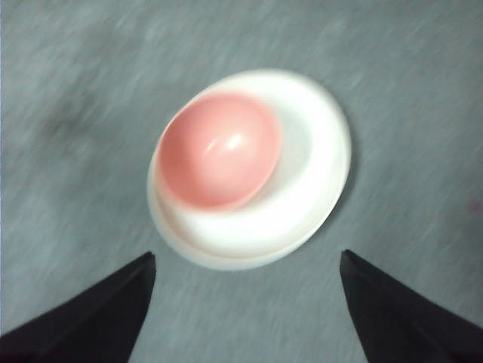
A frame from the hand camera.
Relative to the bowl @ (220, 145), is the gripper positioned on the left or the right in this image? right
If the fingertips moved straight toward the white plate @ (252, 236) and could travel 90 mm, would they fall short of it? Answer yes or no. Yes
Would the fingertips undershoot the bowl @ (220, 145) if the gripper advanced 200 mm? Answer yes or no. Yes
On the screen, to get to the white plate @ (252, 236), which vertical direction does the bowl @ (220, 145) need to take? down
